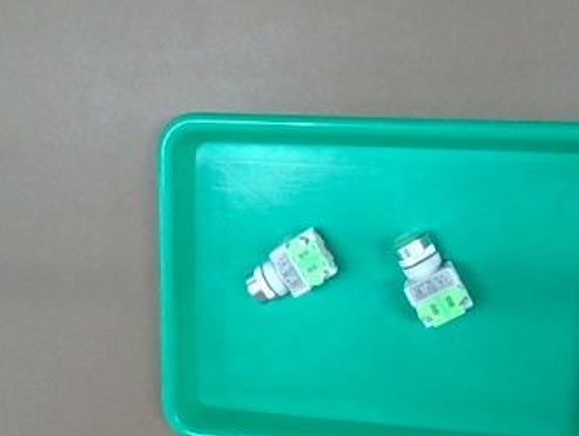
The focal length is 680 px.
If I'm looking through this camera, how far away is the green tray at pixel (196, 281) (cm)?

~52.8cm

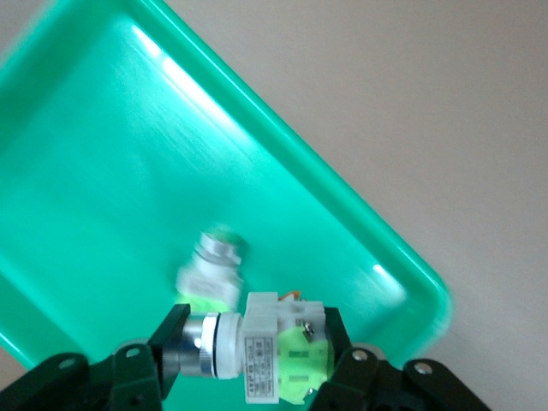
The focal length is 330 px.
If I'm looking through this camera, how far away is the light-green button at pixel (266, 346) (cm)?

~12.6cm

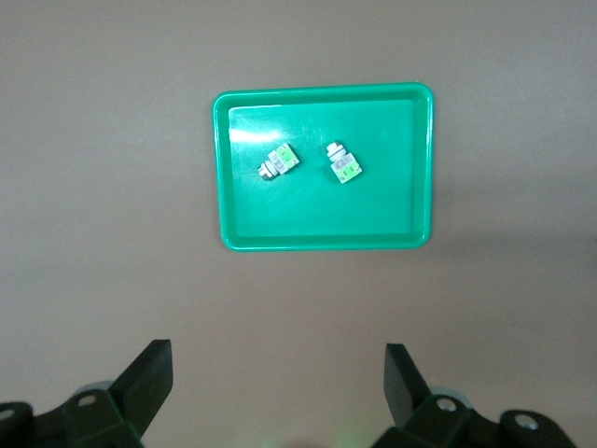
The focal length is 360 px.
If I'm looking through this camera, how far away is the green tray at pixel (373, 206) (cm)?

~59.1cm

